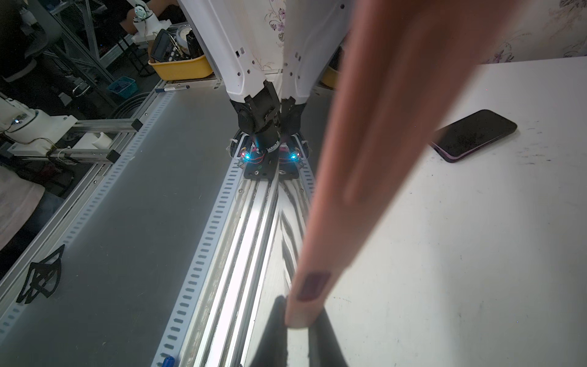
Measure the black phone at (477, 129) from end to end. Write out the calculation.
Real size: about 14.3 cm
Edge pixels: (436, 151), (503, 117)
Size in the image = sqrt((503 - 436)^2 + (151 - 117)^2) = 75 px
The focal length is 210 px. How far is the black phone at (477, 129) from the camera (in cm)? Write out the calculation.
Depth = focal length * real size / size in the image = 210 * 14.3 / 75 = 40.0 cm
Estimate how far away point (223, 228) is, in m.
0.41
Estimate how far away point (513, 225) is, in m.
0.31
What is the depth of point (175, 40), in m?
0.71
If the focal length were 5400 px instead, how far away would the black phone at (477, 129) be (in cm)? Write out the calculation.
Depth = focal length * real size / size in the image = 5400 * 14.3 / 75 = 1029.6 cm
